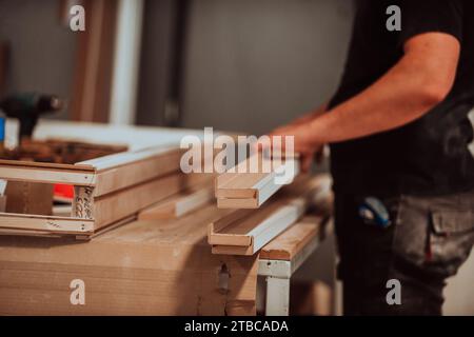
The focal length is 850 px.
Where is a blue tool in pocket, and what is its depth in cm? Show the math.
Pixel: (374, 213)
Opposite edges: (361, 202), (389, 225)
Apparent size = sqrt((389 - 361)^2 + (225 - 202)^2) = 36 px
Actual size ≈ 8.0 cm
Distance from the camera = focal length * actual size / apparent size = 850 * 8.0 / 36 = 188.9 cm
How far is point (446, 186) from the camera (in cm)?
187.8
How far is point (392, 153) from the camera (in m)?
1.92
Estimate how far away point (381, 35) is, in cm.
191.7
